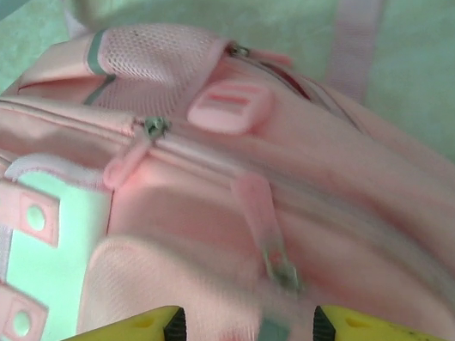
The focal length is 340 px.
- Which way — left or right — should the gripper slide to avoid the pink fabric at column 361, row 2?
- Left.
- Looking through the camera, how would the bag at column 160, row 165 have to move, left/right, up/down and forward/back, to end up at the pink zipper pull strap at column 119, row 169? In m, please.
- Left 0.020 meters; down 0.002 meters; forward 0.002 meters.
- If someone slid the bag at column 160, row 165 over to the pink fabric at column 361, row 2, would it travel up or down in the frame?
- Up.
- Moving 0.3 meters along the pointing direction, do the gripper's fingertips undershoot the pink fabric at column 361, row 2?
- No.
